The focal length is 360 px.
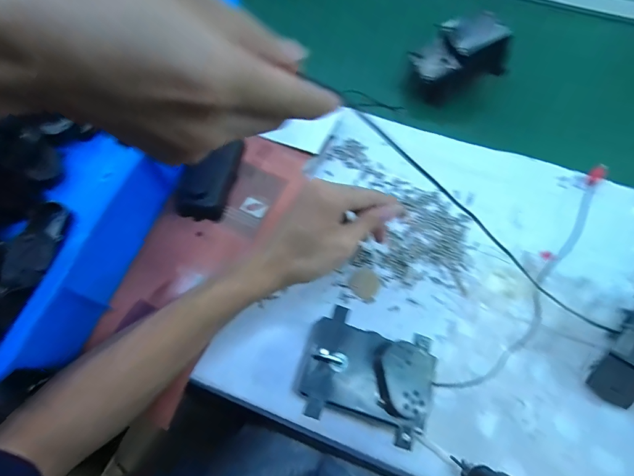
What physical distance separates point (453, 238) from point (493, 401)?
5.99 inches

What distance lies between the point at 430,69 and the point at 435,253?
0.23m

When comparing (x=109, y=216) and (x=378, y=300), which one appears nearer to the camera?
(x=109, y=216)

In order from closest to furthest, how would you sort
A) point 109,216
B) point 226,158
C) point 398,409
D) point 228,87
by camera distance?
point 228,87, point 398,409, point 109,216, point 226,158

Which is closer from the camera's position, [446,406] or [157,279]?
[446,406]

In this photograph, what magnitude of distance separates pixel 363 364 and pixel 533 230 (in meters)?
0.24

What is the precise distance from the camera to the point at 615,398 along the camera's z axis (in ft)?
0.96

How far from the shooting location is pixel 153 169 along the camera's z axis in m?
0.32

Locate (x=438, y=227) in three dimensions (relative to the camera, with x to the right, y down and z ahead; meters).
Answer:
(0.126, -0.011, 0.375)

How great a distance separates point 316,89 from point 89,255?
0.753ft

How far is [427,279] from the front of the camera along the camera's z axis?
35.2 centimetres

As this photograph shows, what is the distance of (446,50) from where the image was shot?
427 mm

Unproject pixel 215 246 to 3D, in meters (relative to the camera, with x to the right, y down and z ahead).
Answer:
(-0.104, 0.009, 0.371)

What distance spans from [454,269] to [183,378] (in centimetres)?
27.1

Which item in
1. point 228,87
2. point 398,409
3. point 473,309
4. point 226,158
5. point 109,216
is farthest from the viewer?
point 226,158

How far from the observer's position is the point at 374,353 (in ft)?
0.93

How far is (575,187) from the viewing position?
38.4 cm

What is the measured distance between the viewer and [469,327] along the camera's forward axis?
0.33 m

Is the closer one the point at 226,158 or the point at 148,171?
the point at 148,171

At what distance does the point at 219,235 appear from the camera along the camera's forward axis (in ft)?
1.23

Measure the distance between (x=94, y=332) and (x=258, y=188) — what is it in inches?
8.19

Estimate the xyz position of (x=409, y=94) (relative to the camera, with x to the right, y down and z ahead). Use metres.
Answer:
(0.118, -0.183, 0.460)

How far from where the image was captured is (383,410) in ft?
0.90
